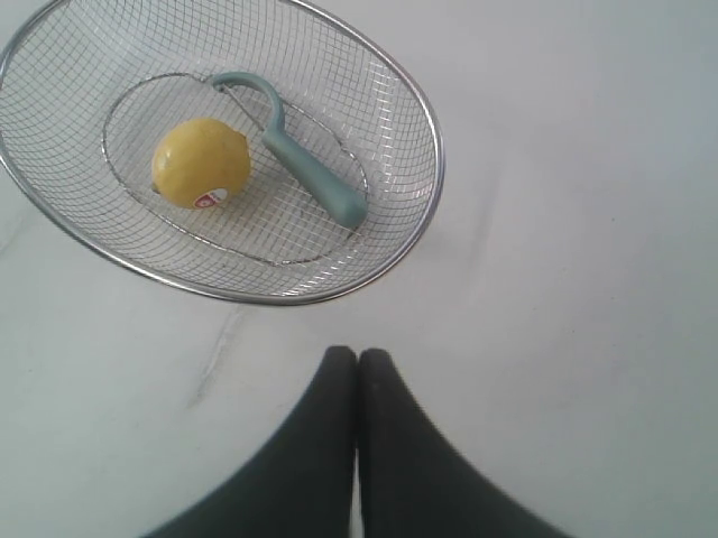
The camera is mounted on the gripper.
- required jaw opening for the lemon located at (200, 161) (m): 0.063
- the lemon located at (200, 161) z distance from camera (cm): 35.8
